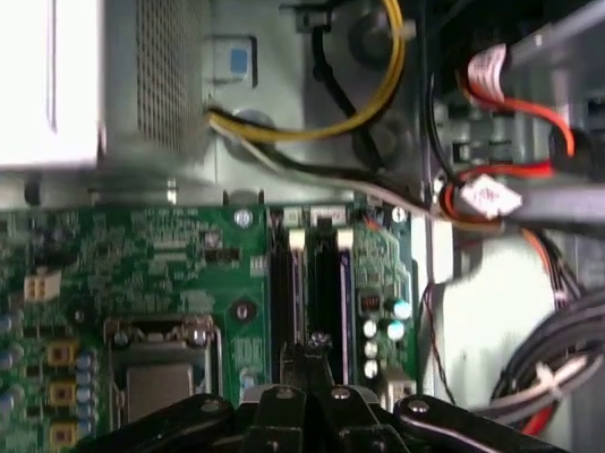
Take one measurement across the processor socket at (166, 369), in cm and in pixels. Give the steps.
Actual size ≈ 5.0 cm
Opposite edges: (110, 373), (221, 366)
Size in the image = sqrt((221 - 110)^2 + (373 - 366)^2) = 111 px
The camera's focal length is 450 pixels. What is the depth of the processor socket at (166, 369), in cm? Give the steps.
Distance from the camera = focal length * actual size / size in the image = 450 * 5.0 / 111 = 20.3 cm
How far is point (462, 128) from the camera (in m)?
0.219
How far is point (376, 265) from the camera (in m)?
0.211
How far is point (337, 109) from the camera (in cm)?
22.3
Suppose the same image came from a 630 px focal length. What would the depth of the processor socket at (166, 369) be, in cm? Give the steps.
Distance from the camera = focal length * actual size / size in the image = 630 * 5.0 / 111 = 28.4 cm
